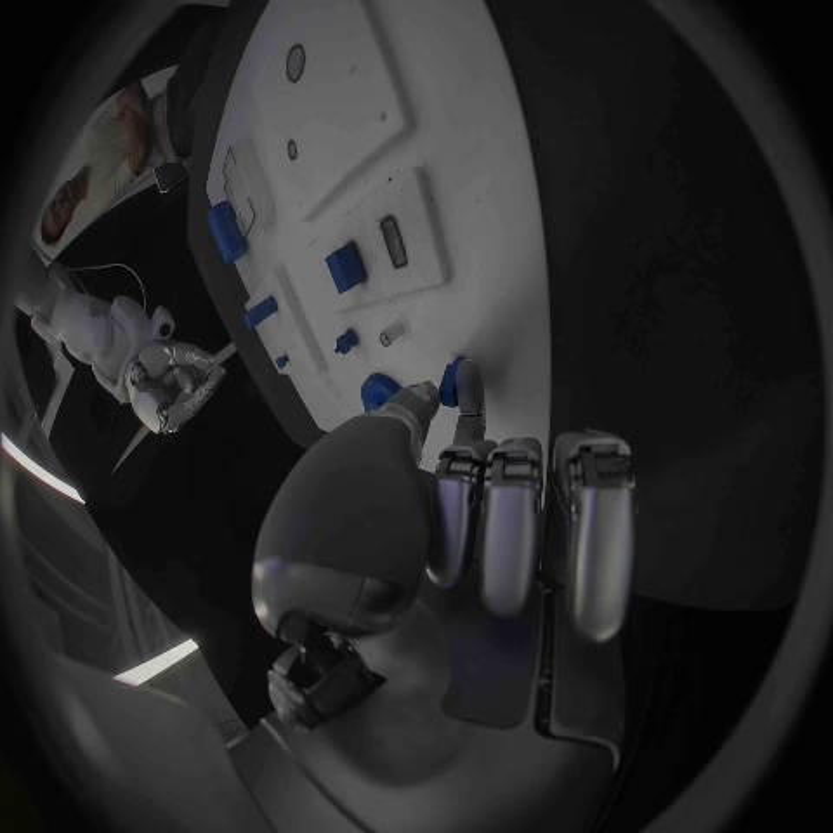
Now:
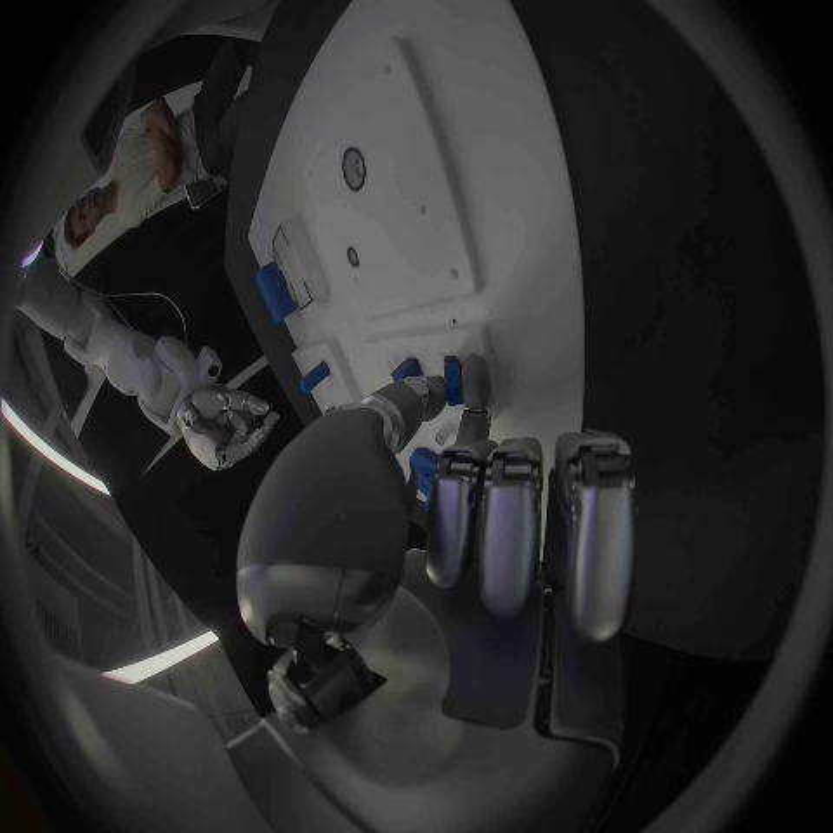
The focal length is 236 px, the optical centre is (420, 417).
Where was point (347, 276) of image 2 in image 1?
[288, 176]
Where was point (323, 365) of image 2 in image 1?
[271, 299]
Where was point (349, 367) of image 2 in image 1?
[296, 295]
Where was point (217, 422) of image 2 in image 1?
[163, 381]
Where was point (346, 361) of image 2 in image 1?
[292, 289]
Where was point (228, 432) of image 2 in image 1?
[173, 392]
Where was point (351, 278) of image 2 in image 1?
[291, 175]
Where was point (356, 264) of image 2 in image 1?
[295, 156]
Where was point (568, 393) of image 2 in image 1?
[524, 226]
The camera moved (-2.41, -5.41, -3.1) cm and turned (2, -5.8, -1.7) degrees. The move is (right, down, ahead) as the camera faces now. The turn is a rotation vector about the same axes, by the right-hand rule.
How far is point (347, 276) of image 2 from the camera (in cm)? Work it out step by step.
Match in image 1: (288, 176)
Lens distortion: too large to triangulate
Depth by eye ≈ 17.0 cm
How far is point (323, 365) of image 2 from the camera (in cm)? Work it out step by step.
Match in image 1: (271, 299)
Lens distortion: too large to triangulate
Depth by eye ≈ 27.0 cm
